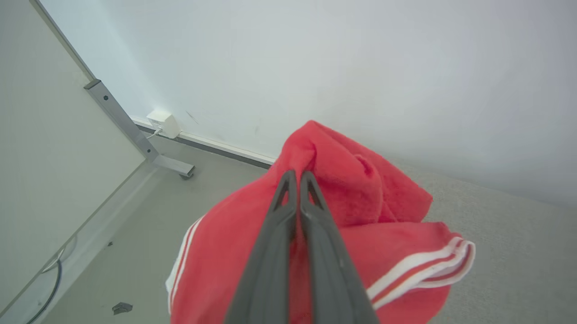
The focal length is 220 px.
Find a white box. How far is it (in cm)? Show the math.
Pixel: (163, 123)
Endpoints: (155, 110), (174, 137)
Span in the image = sqrt((174 - 155)^2 + (137 - 110)^2) = 33 px
Real span: about 12.0 cm
Distance from the camera = focal length * real span / span in the image = 220 * 12.0 / 33 = 80.0 cm
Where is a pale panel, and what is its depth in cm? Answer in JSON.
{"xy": [44, 157], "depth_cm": 52.9}
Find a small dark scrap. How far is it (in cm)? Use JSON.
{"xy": [121, 308], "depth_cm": 56.4}
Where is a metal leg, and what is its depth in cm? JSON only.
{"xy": [130, 125], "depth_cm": 69.9}
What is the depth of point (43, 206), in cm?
55.1
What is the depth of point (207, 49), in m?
0.531
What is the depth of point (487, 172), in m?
0.434
